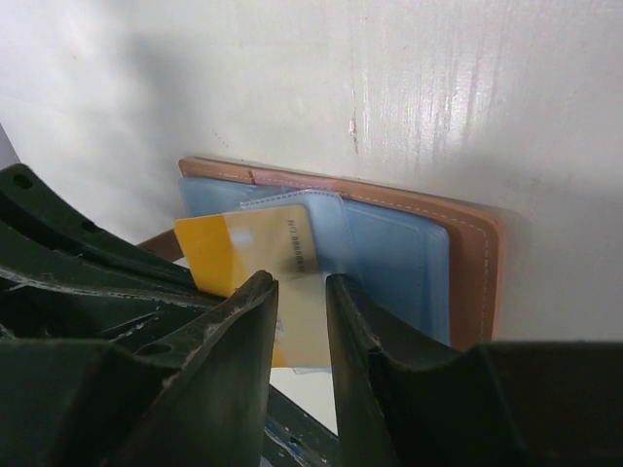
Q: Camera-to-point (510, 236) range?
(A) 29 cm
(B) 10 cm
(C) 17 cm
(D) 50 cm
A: B
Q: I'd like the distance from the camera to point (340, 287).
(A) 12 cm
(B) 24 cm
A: A
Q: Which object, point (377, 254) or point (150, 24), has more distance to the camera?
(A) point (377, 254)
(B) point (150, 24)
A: B
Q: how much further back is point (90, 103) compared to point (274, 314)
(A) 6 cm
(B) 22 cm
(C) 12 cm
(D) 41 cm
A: C
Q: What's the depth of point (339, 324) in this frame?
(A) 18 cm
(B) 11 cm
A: B
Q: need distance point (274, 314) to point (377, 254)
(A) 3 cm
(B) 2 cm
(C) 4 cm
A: C
